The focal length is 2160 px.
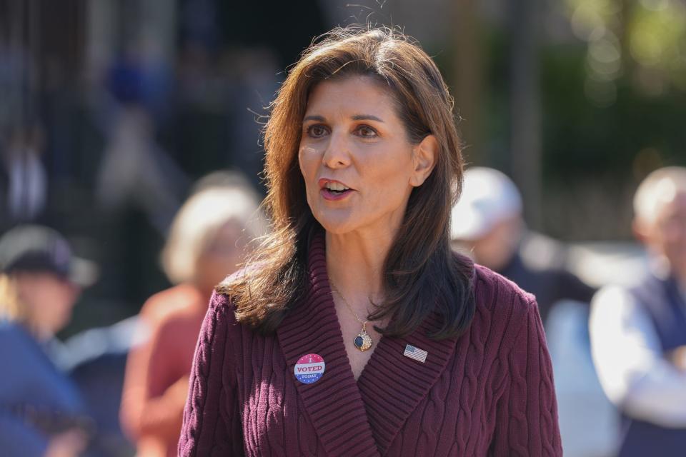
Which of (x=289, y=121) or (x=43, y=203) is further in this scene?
(x=43, y=203)

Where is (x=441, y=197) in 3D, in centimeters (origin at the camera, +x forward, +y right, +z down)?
(525, 24, -8)

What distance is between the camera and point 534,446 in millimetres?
4898

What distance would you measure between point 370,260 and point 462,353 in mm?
417

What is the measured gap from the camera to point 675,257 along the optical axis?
9.07 m

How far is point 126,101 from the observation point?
912 inches

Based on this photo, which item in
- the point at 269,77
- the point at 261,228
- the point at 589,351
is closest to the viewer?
the point at 261,228

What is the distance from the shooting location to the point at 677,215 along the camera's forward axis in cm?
931

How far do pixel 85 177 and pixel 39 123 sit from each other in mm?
4686

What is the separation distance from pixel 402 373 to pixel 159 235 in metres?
15.4

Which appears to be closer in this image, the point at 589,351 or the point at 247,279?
the point at 247,279

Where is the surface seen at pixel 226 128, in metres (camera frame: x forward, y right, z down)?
(25.92, -1.39, -1.19)

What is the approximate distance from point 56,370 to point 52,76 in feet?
31.7

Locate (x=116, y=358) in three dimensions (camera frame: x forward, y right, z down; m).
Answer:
(11.15, -1.17, 0.67)

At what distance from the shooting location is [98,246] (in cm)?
1862

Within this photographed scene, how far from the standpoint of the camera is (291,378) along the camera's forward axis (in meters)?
4.87

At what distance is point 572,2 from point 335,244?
1871 inches

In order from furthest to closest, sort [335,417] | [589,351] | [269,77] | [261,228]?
[269,77]
[589,351]
[261,228]
[335,417]

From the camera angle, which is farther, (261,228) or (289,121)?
(261,228)

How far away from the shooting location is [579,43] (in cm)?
4572

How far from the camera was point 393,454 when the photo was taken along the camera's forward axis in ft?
15.5

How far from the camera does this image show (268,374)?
4.90 m

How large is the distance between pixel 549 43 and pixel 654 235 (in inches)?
1315
